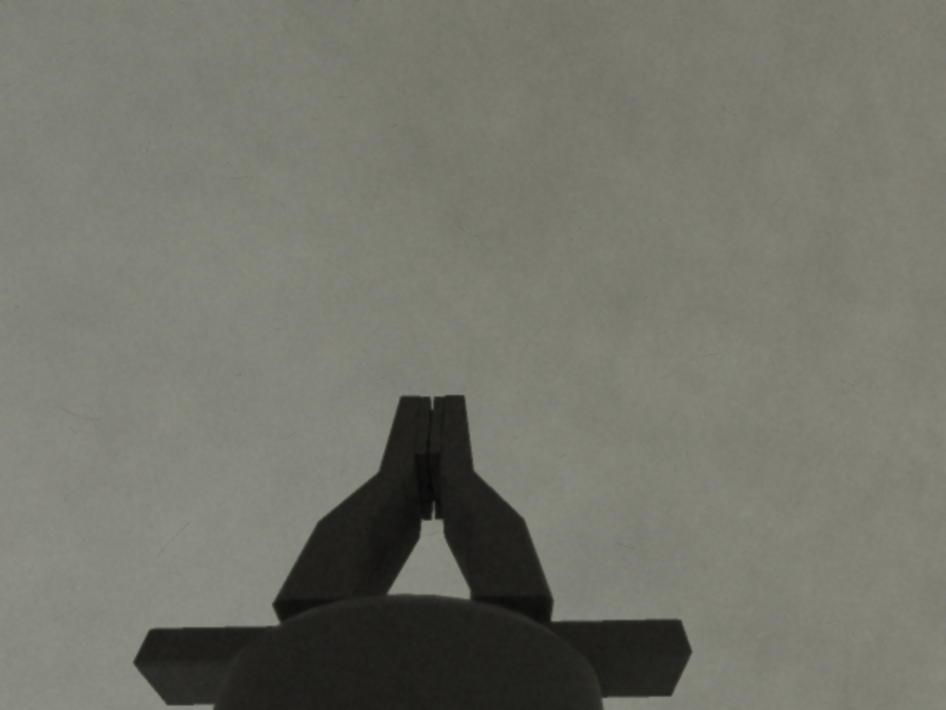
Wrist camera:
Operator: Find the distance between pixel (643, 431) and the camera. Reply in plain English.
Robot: In this image, the depth of pixel (643, 431) is roughly 24.7 centimeters.
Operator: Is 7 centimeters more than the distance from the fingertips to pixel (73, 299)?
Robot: no
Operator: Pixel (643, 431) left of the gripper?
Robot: no
